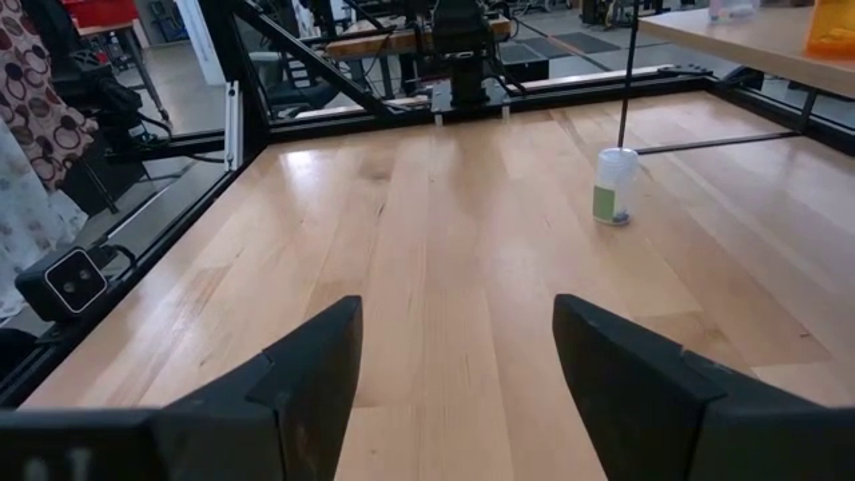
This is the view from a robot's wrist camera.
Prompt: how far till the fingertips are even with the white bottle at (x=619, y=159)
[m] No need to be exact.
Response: 0.27 m

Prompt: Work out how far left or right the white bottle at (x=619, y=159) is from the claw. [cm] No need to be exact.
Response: right by 15 cm

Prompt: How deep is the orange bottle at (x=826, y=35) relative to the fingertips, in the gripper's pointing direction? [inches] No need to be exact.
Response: 6 in

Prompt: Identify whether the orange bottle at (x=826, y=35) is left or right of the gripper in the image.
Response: right

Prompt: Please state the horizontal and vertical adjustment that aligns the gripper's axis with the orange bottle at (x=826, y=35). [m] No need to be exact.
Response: right by 0.21 m, up by 0.08 m

